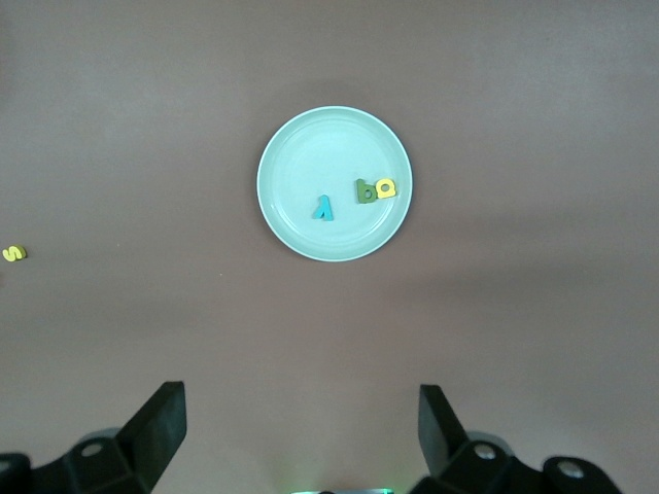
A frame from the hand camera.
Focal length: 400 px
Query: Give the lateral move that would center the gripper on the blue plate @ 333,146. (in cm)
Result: 1.6 cm to the right, more or less.
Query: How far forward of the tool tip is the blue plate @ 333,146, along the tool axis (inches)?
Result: It's 14.6 in.
